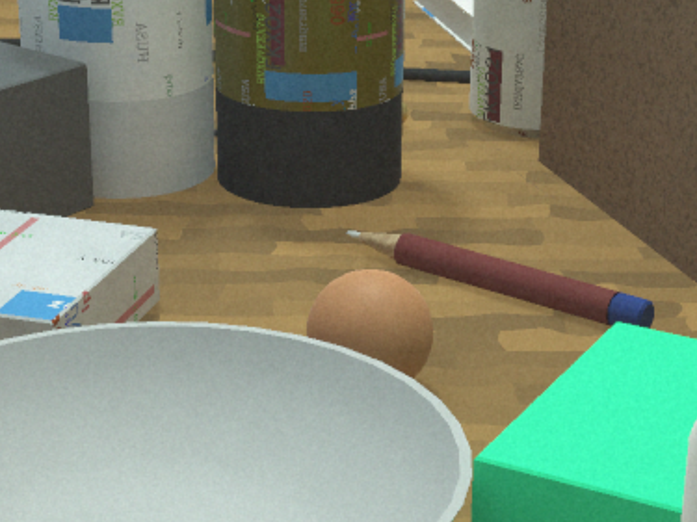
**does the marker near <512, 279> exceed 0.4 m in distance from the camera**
Yes

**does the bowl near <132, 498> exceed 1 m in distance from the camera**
No

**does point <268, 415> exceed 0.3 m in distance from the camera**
Yes

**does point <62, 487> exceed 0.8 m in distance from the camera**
No

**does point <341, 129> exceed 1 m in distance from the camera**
No

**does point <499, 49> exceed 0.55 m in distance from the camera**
Yes

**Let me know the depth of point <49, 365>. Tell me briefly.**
By my estimate, point <49, 365> is 0.529 m from the camera.

